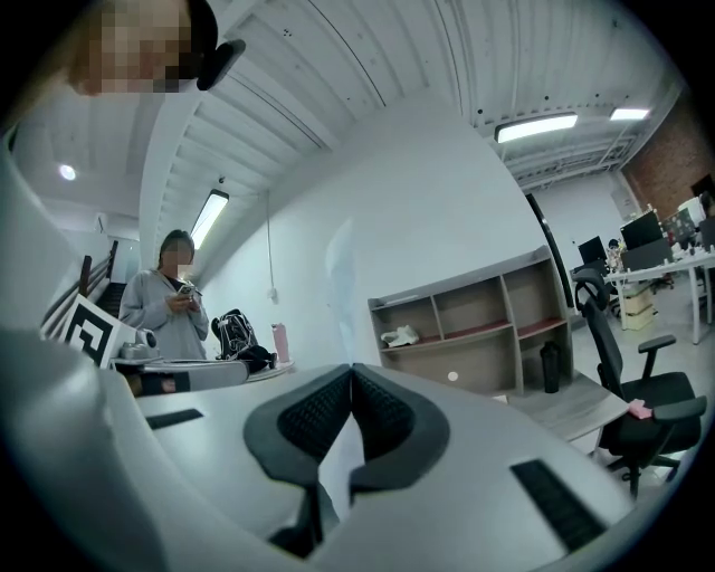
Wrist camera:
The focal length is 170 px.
Q: the spot at 388,280 vs the spot at 330,394, which is further away
A. the spot at 330,394
B. the spot at 388,280
A: B.
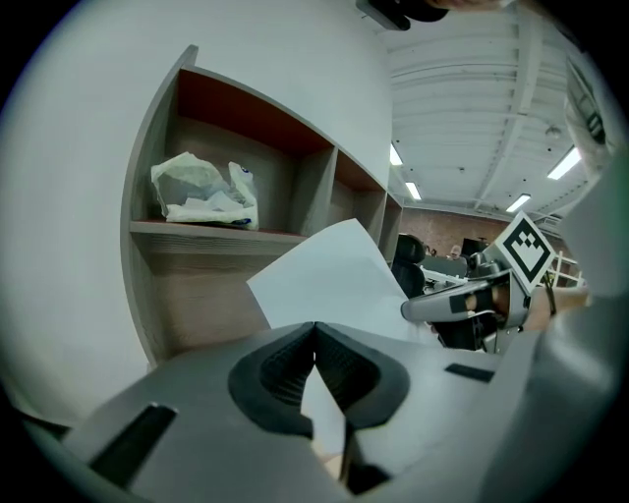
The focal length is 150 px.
Q: the spot at 436,262 vs the spot at 266,146, which is further away
A. the spot at 436,262
B. the spot at 266,146
A: A.
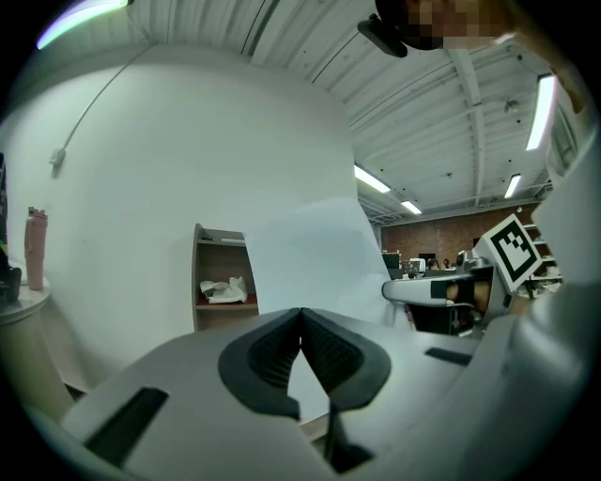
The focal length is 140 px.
Q: the crumpled white wad at 224,290 vs the spot at 314,161, which is further away
A. the spot at 314,161
B. the crumpled white wad at 224,290
A: A.
